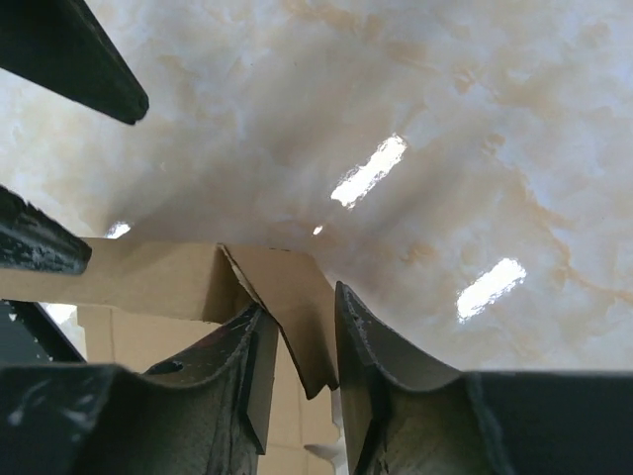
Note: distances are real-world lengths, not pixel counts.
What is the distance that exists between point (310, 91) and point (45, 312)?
22.5 centimetres

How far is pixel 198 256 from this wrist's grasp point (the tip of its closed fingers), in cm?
4.6

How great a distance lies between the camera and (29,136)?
0.231 meters

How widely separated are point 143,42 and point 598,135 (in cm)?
21.6

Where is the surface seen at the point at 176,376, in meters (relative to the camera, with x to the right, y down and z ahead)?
(-0.024, 0.024, 0.067)

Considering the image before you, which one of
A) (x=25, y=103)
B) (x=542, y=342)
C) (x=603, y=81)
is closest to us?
(x=603, y=81)

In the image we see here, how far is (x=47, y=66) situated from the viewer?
0.428ft

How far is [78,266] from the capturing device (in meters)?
0.108

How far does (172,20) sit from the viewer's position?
0.632 feet

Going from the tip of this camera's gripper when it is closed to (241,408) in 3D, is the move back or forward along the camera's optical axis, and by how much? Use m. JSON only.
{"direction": "back", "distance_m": 0.061}

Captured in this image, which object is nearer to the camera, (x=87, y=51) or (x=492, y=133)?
(x=87, y=51)

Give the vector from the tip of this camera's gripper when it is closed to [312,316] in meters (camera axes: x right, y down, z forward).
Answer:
(0.002, 0.009, 0.002)

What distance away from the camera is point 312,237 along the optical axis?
0.194m

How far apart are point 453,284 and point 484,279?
14 millimetres

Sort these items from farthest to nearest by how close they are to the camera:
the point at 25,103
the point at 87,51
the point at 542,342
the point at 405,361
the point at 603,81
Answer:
the point at 25,103, the point at 542,342, the point at 603,81, the point at 87,51, the point at 405,361

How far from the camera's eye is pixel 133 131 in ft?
0.691

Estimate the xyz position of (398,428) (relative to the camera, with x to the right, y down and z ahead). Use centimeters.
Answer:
(1.3, 3.0, 6.1)

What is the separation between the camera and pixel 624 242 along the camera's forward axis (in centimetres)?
15.8

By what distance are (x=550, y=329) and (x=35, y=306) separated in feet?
1.000

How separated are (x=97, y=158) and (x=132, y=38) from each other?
6.9 cm

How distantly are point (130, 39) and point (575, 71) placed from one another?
0.210m

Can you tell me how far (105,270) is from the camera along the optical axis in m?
0.127

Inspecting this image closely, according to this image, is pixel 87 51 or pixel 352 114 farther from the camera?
pixel 352 114

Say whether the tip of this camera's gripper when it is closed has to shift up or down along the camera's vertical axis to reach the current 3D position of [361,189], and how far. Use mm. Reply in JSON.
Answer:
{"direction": "up", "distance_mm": 44}

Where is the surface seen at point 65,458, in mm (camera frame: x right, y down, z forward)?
(-20, 17, 31)

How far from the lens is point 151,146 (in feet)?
0.686
